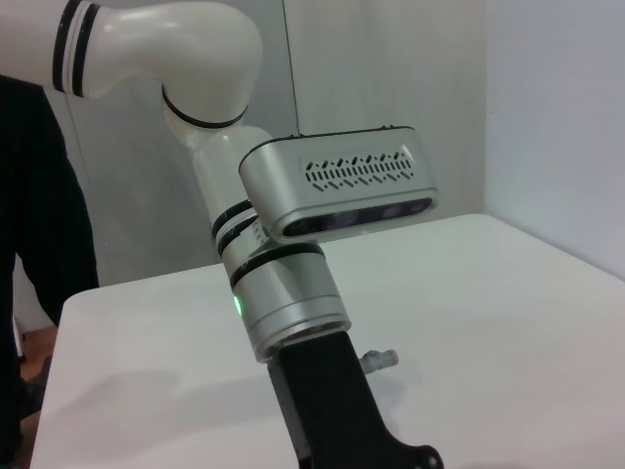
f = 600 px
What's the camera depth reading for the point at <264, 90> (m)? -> 2.2 m
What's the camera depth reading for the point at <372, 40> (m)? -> 1.5 m
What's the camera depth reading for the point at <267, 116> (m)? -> 2.3 m
